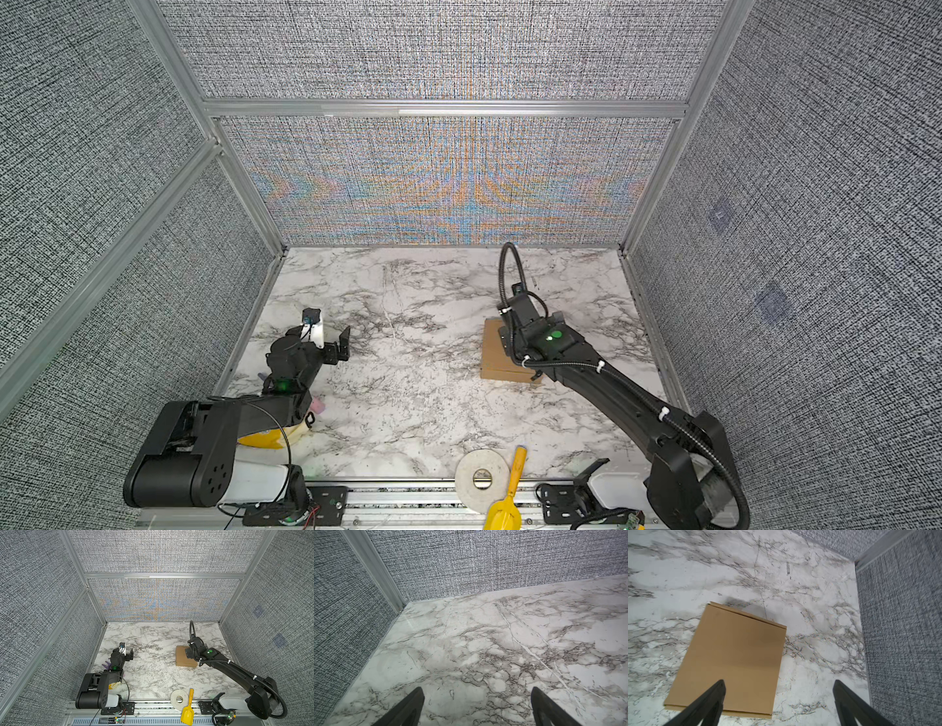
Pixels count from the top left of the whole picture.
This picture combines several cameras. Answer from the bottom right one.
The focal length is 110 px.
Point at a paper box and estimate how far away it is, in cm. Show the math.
Pixel: (733, 655)
Edge pixels: (685, 654), (779, 671)
Apparent size = sqrt((779 - 685)**2 + (671 - 654)**2) = 96 px
True size ~ 15.3 cm
Distance = focal length * true size / apparent size = 110 * 15.3 / 96 = 17.5 cm
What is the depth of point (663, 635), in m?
0.20
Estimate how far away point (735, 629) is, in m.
0.20
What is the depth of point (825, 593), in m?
0.36
